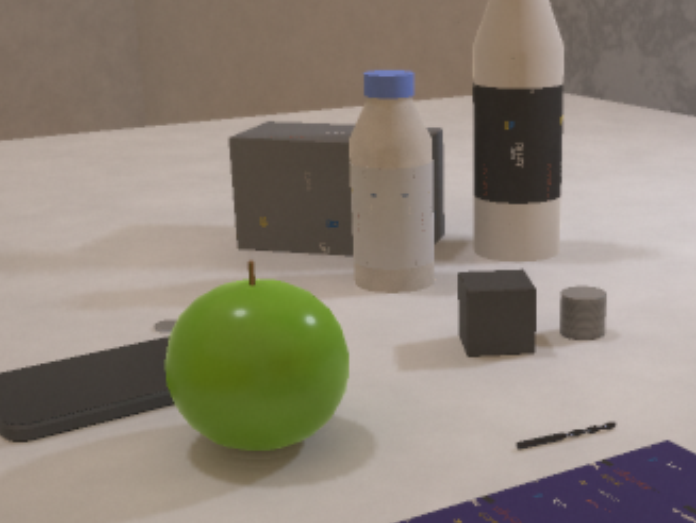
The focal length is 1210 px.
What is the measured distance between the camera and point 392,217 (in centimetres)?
74.0

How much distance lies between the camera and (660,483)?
1.489ft

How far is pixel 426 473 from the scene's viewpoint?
1.642 ft

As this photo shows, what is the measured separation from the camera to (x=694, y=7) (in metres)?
1.370

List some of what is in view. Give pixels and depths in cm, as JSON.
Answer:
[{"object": "cube", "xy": [496, 313], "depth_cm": 62.9}, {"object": "cylinder", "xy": [582, 313], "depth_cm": 64.9}, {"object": "bottle", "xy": [518, 96], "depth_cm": 78.3}]

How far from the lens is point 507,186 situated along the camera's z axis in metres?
0.800

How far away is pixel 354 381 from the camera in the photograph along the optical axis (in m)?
0.608

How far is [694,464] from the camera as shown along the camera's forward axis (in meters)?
0.469

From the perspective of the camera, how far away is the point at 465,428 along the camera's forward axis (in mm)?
544
